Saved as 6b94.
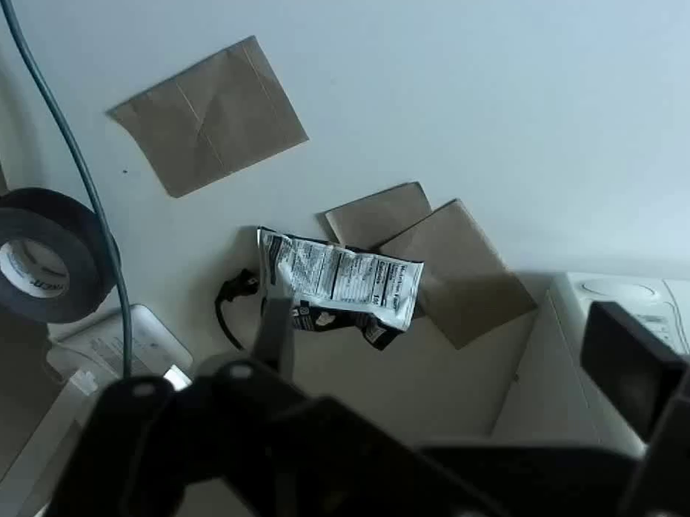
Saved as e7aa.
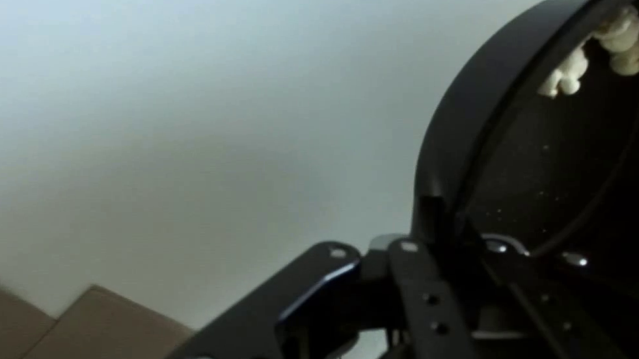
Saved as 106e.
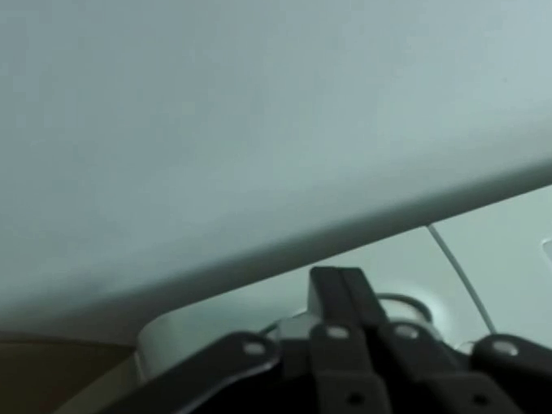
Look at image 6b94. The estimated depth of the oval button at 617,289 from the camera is 52.2 cm.
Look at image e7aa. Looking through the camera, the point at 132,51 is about 21.2 cm away.
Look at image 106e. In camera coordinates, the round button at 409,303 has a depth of 18.8 cm.
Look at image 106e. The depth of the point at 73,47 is 11.3 cm.
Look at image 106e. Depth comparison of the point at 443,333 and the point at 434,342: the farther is the point at 443,333.
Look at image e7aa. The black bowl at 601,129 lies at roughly 19.6 cm from the camera.
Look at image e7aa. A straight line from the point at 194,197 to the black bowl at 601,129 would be 19.7 cm long.
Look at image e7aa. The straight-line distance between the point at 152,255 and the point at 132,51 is 11.2 cm.
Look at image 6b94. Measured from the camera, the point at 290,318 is 14.7 cm away.
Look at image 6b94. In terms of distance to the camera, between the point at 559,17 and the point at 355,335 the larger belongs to the point at 355,335.
